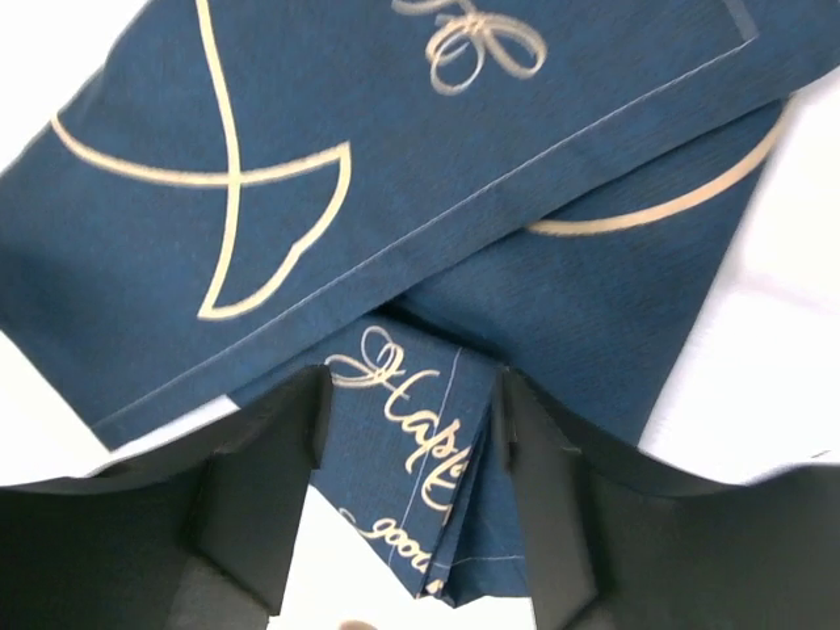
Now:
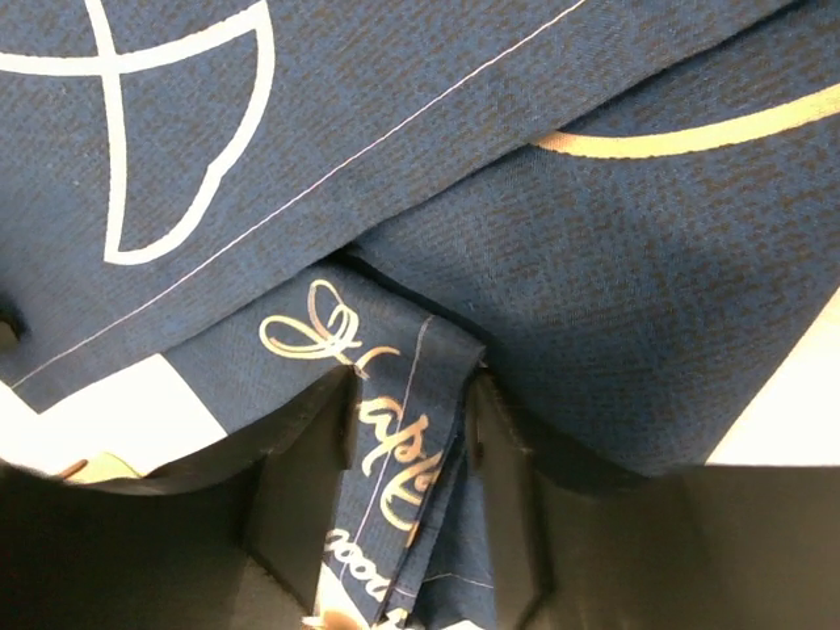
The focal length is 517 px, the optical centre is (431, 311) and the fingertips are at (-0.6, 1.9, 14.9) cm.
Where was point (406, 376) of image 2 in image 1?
[443, 392]
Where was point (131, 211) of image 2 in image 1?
[230, 277]
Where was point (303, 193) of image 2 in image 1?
[364, 262]
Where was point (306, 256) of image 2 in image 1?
[362, 307]
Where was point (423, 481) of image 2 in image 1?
[456, 469]
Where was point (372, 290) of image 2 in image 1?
[415, 331]
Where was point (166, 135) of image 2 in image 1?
[265, 224]
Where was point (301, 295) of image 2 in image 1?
[356, 339]
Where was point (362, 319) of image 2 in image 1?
[408, 352]
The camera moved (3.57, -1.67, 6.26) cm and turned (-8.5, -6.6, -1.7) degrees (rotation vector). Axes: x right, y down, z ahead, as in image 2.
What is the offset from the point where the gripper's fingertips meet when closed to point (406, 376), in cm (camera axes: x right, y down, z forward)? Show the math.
Match in image 1: (443, 392)
Lens distortion: small
With the camera's turn undone = (443, 392) rotated by (8.5, 6.6, 1.7) degrees = (501, 316)
Parallax in x = 501 − 406 = 95 px
Pixels from centre = 501 − 431 = 70 px
Depth = (focal length × move right − pixels from centre × move ahead) ÷ parallax = (517 × 3.57 − 70 × 6.26) ÷ 95 = (1845.69 − 438.2) ÷ 95 = 1407.49 ÷ 95 = 14.8 cm
Right of the camera = (x − centre x) × depth ÷ focal length = (406 − 431) × 14.8 ÷ 517 = -0.7 cm
Down from the camera = (y − centre y) × depth ÷ focal length = (376 − 311) × 14.8 ÷ 517 = 1.9 cm
Offset = (right, down, depth) − fingertips = (-0.7, 1.9, 14.8) − (-0.6, 1.9, 14.9) = (-0.1, 0.0, -0.1) cm
Would closing now pinch that exact spot? yes
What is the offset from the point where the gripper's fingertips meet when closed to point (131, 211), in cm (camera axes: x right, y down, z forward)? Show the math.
Match in image 1: (230, 277)
Lens distortion: small
With the camera's turn undone = (230, 277) rotated by (8.5, 6.6, 1.7) degrees = (295, 196)
Parallax in x = 295 − 131 = 164 px
Pixels from centre = 295 − 431 = -136 px
Depth = (focal length × move right − pixels from centre × move ahead) ÷ parallax = (517 × 3.57 − (-136) × 6.26) ÷ 164 = (1845.69 − (-851.36)) ÷ 164 = 2697.05 ÷ 164 = 16.4 cm
Right of the camera = (x − centre x) × depth ÷ focal length = (131 − 431) × 16.4 ÷ 517 = -9.5 cm
Down from the camera = (y − centre y) × depth ÷ focal length = (211 − 311) × 16.4 ÷ 517 = -3.2 cm
Offset = (right, down, depth) − fingertips = (-9.5, -3.2, 16.4) − (-0.6, 1.9, 14.9) = (-8.9, -5.1, 1.5) cm
Would closing now pinch that exact spot? no
